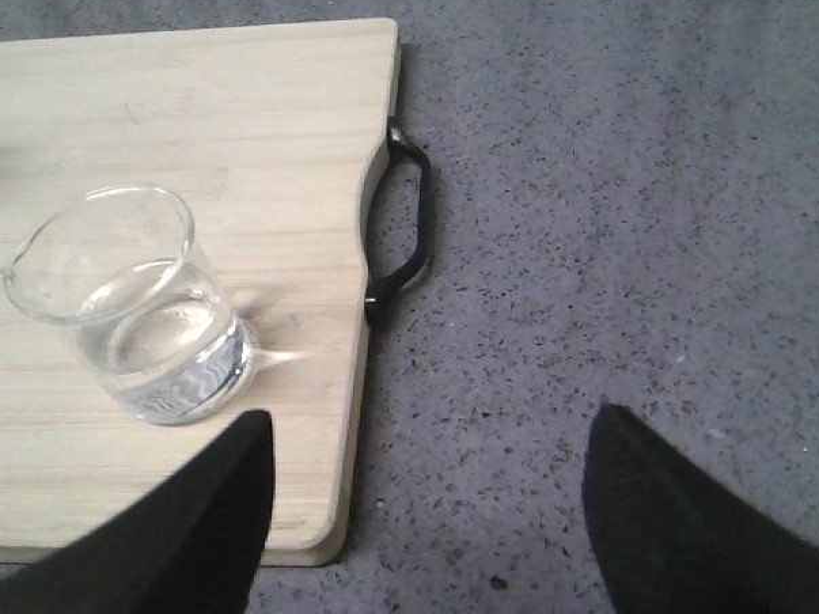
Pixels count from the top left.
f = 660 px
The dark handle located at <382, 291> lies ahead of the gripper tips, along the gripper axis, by thirteen centimetres.
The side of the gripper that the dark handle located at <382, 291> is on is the left.
